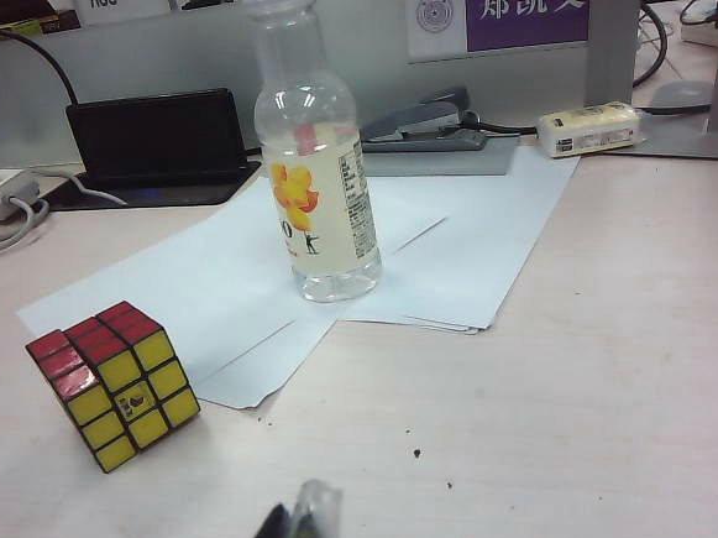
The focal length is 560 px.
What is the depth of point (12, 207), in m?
0.622
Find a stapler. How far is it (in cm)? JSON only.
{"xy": [428, 126], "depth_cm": 58.6}
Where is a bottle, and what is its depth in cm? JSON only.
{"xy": [304, 111], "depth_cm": 32.5}
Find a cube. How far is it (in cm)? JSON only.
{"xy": [111, 367], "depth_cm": 27.8}
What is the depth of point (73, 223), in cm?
60.3
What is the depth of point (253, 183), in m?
0.610
